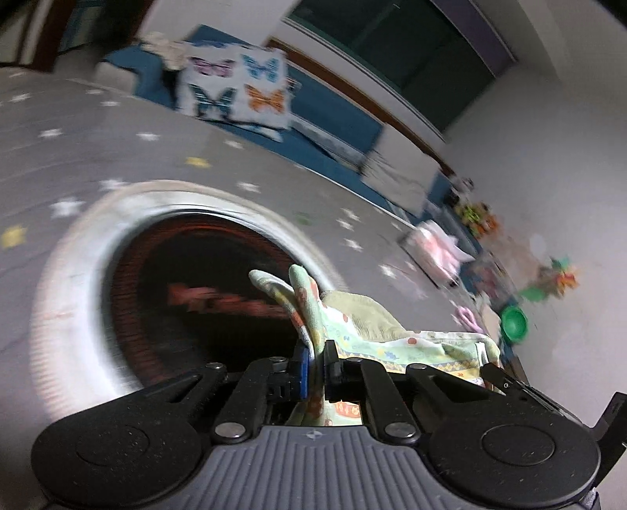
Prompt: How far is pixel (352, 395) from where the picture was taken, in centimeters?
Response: 10.5 centimeters

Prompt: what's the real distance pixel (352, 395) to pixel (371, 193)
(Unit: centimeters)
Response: 185.4 centimeters

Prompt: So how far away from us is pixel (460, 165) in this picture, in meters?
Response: 2.460 meters

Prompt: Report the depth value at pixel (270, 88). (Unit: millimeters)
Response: 1245 millimeters

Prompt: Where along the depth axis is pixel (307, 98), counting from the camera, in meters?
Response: 1.547 meters

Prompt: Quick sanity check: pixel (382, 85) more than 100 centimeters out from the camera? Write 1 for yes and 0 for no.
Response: 1

